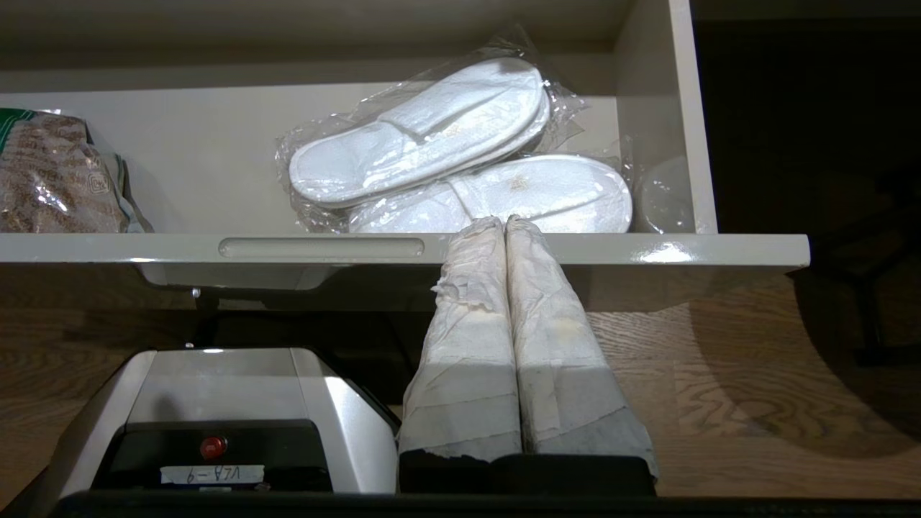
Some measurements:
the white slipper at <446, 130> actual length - 26 cm.
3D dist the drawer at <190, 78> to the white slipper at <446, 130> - 32 cm.
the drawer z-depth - 54 cm.
